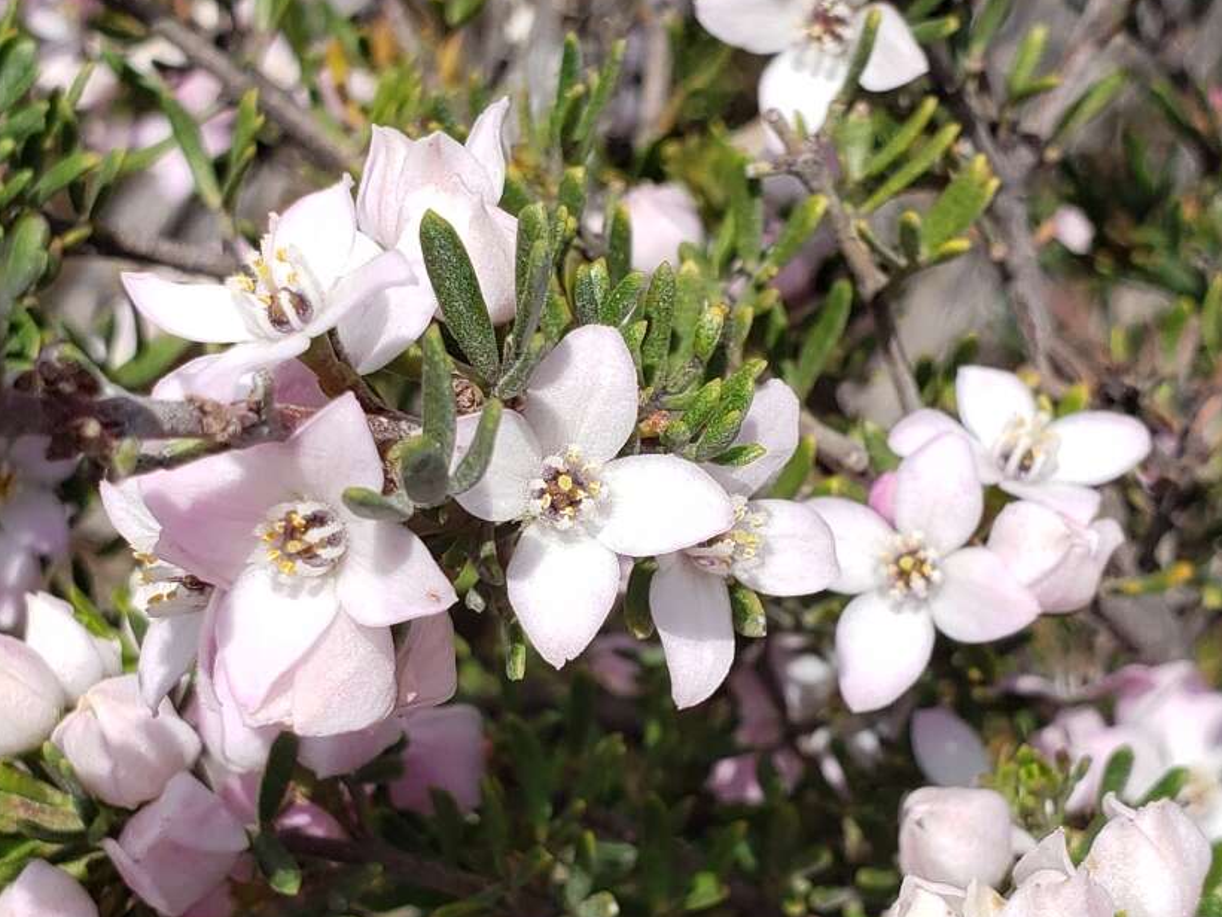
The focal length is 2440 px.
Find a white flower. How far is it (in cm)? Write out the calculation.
Position in the image: (584, 493)
Endpoints: (578, 654), (593, 328)
Span in the image = sqrt((593 - 578)**2 + (654 - 328)**2) = 326 px
True span ~ 2.2 cm
Distance = focal length * true span / span in the image = 2440 * 2.2 / 326 = 16.5 cm
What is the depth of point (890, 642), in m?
0.197
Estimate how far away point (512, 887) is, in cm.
20.6
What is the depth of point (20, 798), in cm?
18.3
